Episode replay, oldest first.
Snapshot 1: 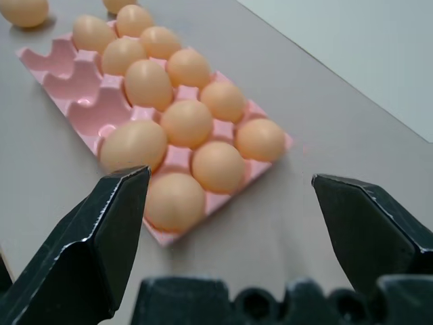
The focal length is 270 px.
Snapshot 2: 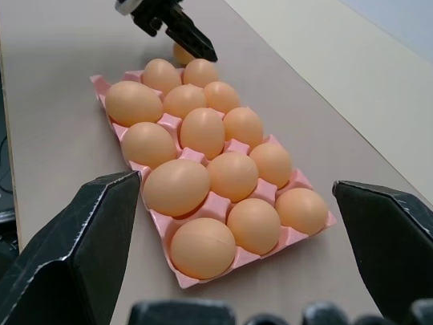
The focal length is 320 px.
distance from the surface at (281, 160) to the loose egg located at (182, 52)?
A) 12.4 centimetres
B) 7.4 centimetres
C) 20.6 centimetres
C
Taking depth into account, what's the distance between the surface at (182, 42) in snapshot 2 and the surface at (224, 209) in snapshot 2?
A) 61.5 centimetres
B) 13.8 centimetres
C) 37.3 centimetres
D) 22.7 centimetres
D
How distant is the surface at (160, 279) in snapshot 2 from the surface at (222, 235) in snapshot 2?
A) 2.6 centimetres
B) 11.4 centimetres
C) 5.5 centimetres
C
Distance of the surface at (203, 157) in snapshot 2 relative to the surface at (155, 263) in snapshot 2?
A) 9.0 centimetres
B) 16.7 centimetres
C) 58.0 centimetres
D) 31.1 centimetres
A
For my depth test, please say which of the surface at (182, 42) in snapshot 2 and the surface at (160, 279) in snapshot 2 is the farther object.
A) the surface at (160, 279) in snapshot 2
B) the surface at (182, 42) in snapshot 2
B
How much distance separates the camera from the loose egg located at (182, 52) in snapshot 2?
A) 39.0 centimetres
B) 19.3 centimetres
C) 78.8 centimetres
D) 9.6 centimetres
A
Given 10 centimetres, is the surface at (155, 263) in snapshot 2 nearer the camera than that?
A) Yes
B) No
B
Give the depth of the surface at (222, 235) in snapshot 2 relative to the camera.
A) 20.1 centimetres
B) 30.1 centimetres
A
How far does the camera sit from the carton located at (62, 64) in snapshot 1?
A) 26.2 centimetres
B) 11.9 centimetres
A
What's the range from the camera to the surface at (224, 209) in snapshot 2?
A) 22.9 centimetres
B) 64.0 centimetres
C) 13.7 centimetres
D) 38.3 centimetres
A
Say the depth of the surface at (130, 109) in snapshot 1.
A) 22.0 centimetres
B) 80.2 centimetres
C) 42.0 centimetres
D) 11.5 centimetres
A
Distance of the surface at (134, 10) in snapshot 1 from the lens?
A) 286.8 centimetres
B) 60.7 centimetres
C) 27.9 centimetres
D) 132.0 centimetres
C
